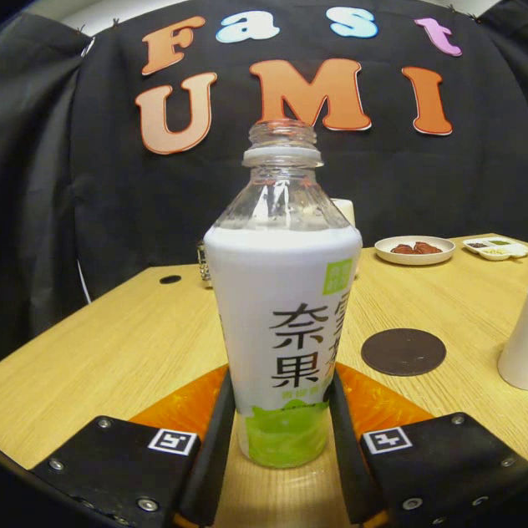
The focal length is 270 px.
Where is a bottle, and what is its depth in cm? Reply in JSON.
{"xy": [281, 237], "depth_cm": 8.3}
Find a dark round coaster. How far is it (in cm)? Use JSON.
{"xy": [403, 352], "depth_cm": 26.2}
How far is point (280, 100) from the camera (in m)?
0.673
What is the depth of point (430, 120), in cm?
68.7
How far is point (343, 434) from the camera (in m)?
0.077
